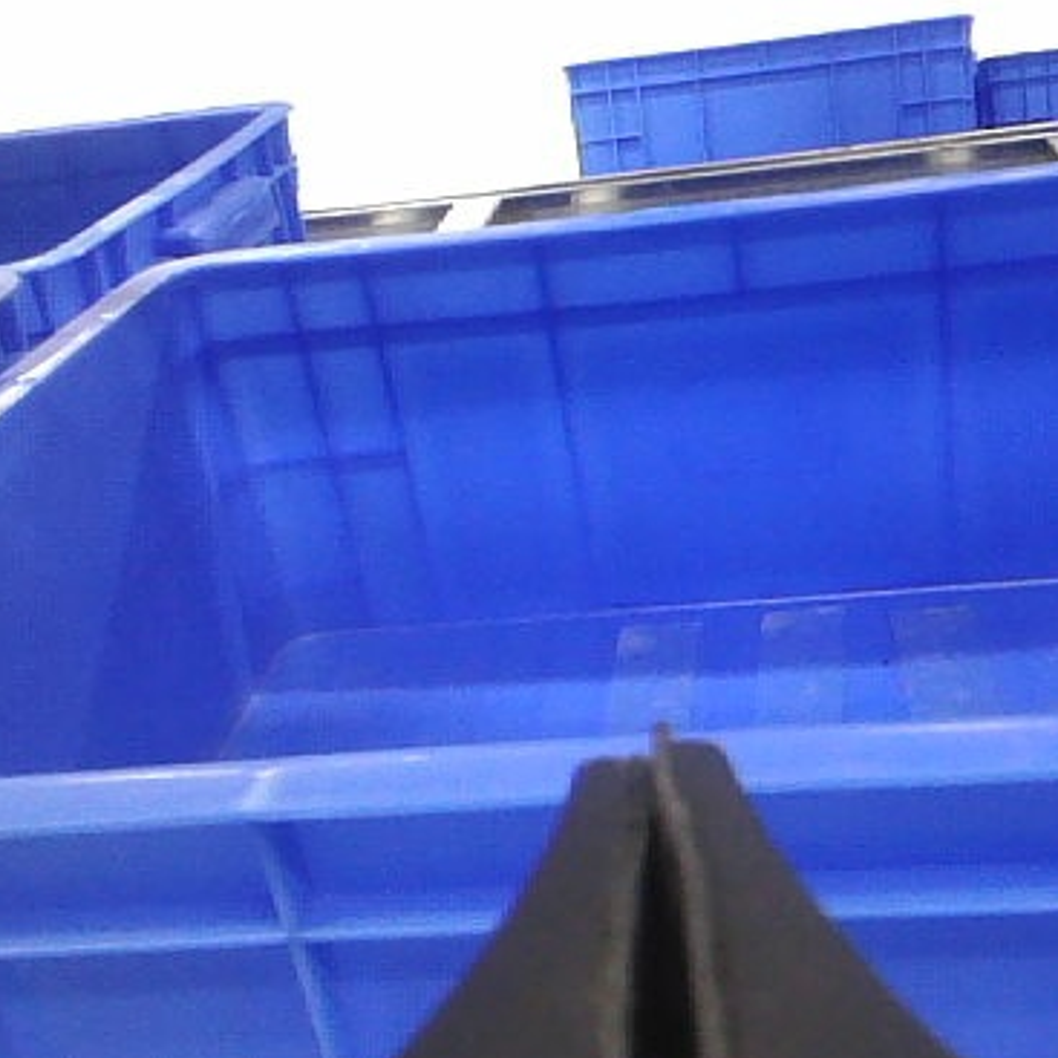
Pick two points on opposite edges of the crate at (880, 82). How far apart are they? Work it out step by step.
True size ≈ 39.5 cm
Edge pixels: (574, 122), (971, 72)
Apparent size = √((971 − 574)² + (122 − 72)²) = 400 px
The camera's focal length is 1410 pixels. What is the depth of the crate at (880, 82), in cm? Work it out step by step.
Distance from the camera = focal length × true size / apparent size = 1410 × 39.5 / 400 = 139.2 cm
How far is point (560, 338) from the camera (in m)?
0.500
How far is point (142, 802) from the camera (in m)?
0.221
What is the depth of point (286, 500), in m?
0.538
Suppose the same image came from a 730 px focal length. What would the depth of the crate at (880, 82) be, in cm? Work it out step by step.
Distance from the camera = focal length × true size / apparent size = 730 × 39.5 / 400 = 72.1 cm
